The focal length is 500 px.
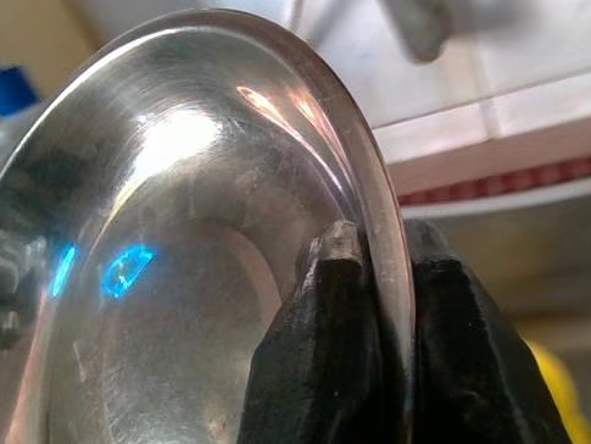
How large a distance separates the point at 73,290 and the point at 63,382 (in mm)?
30

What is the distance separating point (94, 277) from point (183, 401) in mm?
63

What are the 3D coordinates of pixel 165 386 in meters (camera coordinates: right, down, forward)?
(-0.037, 0.047, 0.143)

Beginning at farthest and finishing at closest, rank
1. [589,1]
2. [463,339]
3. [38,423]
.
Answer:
[589,1] > [38,423] > [463,339]

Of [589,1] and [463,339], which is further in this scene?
[589,1]

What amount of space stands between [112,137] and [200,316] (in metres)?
0.070

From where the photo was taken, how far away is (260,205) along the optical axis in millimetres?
137

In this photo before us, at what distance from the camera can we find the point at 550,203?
314 millimetres

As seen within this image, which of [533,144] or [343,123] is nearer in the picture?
[343,123]

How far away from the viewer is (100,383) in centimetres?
16.2

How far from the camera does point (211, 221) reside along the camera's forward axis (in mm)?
151

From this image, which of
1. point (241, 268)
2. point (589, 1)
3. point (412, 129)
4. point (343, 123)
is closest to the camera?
point (343, 123)

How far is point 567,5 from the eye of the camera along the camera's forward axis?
12.82 inches

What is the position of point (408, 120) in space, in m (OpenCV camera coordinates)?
(0.096, -0.086, 0.406)

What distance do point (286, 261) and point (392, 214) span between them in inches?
2.23

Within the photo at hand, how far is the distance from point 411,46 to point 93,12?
0.984 feet

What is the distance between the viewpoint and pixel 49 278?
0.178 m

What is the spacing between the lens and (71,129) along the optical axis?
0.164 metres

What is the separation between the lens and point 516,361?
59 mm

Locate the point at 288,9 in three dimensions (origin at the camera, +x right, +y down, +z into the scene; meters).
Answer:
(-0.006, -0.168, 0.382)

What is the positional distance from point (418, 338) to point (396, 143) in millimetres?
369

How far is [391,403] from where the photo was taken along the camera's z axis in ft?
0.216

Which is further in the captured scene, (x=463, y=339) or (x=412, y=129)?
(x=412, y=129)
